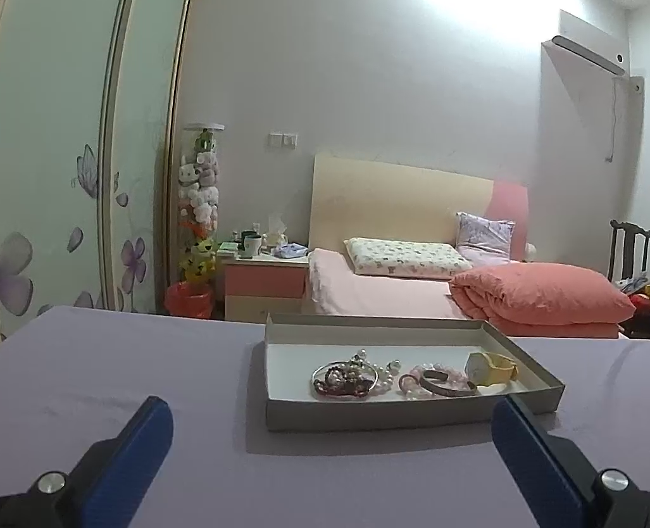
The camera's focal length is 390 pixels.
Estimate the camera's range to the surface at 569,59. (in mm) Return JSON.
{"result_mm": 2236}
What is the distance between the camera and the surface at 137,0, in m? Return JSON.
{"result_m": 1.25}
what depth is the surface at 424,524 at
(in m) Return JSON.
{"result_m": 0.22}
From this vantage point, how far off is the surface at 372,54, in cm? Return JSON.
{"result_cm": 215}
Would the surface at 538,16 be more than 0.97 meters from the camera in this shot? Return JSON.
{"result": true}
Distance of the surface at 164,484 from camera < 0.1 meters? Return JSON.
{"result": false}
